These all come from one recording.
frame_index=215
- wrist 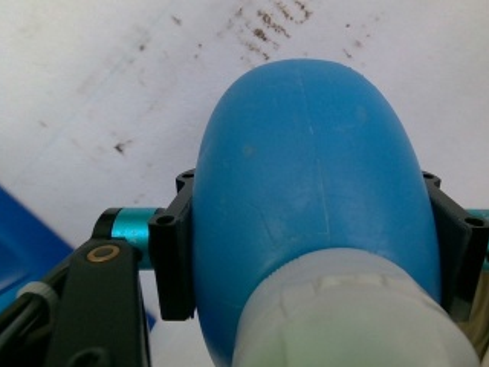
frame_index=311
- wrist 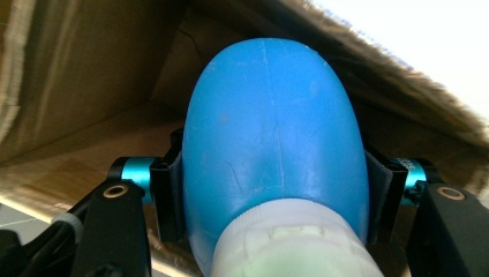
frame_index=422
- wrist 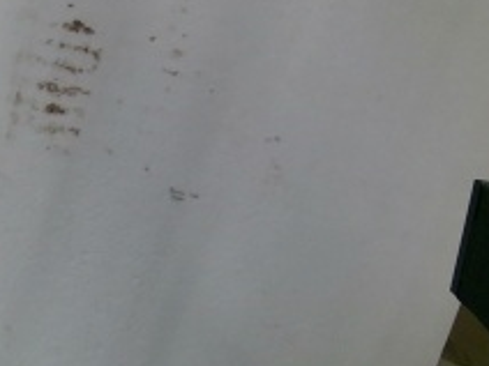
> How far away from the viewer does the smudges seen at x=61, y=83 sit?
approx. 0.259 m
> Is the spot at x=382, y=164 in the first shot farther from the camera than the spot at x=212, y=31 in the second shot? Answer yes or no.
no
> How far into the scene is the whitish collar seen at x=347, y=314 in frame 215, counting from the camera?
approx. 0.051 m
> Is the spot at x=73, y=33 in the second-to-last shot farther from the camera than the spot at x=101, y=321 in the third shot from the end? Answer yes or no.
yes
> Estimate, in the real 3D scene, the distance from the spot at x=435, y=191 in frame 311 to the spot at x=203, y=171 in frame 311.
approx. 0.070 m
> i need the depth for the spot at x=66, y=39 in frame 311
approx. 0.091 m
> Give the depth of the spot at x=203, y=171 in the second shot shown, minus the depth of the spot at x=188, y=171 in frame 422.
-0.189 m
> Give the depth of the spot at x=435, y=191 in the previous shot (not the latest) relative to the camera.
approx. 0.073 m
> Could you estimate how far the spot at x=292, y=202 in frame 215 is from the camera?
approx. 0.076 m
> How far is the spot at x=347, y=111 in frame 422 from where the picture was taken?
approx. 0.271 m
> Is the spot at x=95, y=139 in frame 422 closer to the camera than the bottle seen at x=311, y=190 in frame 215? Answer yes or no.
no
